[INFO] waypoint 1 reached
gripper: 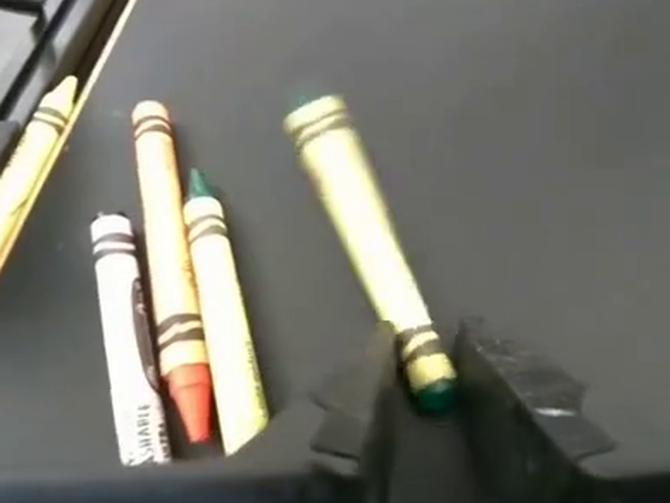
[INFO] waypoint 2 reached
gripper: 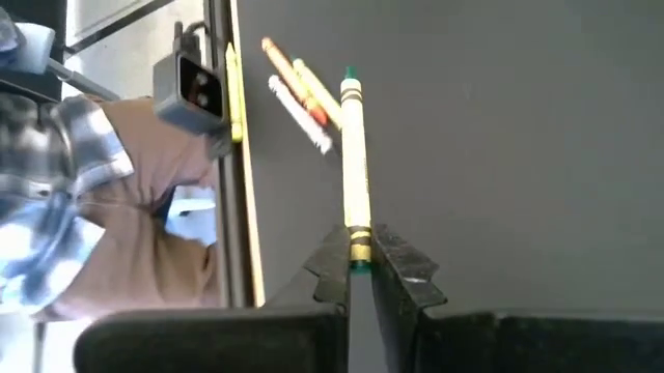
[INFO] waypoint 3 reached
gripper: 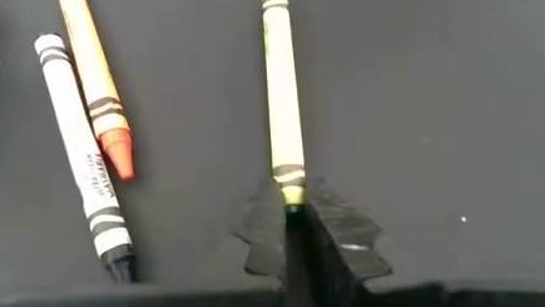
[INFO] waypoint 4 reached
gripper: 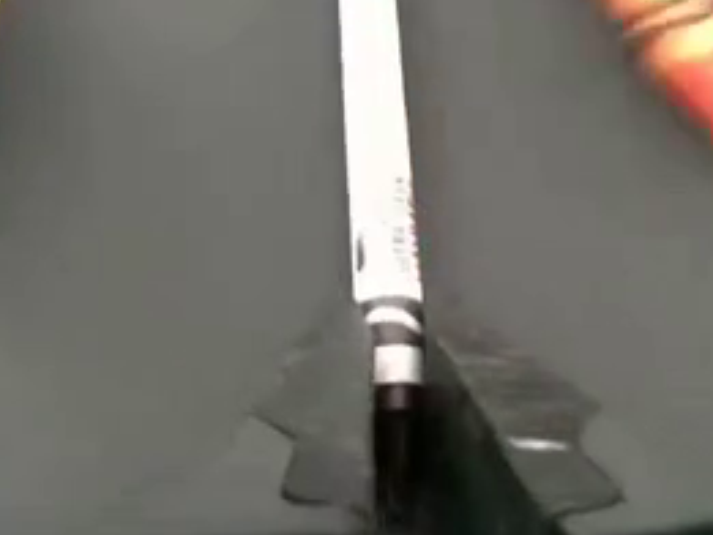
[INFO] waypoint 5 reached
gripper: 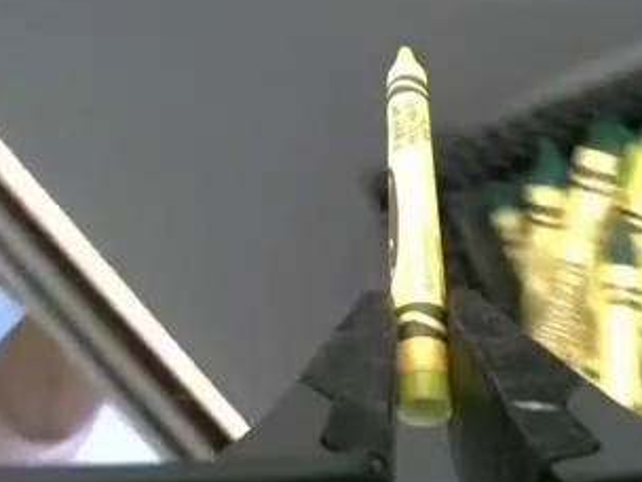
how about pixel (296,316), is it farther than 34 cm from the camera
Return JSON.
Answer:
{"estimate": false}
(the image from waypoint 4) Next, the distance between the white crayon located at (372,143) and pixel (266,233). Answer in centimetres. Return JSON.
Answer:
{"estimate_cm": 2.0}
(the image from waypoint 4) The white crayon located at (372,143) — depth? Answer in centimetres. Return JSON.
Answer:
{"estimate_cm": 12.0}
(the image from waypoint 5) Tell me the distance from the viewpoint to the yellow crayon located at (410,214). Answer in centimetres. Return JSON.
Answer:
{"estimate_cm": 12.2}
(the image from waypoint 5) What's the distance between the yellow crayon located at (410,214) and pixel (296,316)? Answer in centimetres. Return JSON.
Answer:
{"estimate_cm": 13.8}
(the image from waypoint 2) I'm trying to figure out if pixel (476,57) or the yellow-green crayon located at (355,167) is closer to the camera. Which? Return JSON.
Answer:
{"estimate": "yellow-green crayon located at (355,167)"}
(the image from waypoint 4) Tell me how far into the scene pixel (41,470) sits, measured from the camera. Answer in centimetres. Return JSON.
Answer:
{"estimate_cm": 11.5}
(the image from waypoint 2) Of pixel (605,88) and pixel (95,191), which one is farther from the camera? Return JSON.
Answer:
{"estimate": "pixel (95,191)"}
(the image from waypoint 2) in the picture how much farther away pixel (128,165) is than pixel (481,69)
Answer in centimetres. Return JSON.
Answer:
{"estimate_cm": 46.5}
